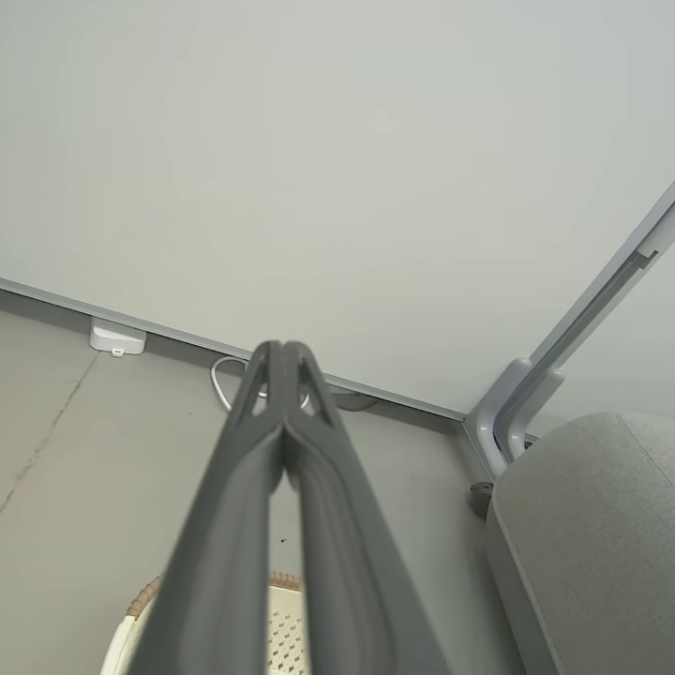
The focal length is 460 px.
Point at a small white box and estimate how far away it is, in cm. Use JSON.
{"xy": [114, 338], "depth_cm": 79.7}
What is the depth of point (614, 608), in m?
0.459
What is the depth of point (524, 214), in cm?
69.7
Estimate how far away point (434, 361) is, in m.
0.850
